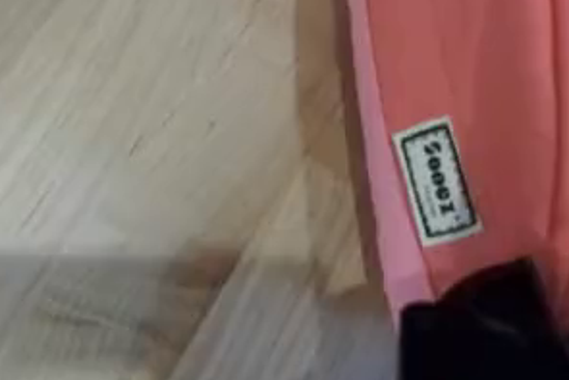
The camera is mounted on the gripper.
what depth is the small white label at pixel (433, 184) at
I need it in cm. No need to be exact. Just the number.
19
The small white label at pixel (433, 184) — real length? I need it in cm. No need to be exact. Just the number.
3
